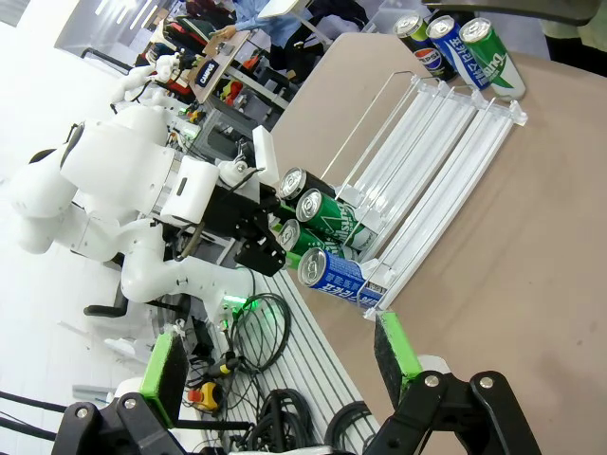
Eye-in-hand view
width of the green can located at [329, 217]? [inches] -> 2.1 in
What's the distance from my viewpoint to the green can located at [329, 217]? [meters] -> 0.483 m
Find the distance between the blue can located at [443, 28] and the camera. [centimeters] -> 41.5 cm
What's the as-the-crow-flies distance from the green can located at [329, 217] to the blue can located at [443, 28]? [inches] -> 13.2 in
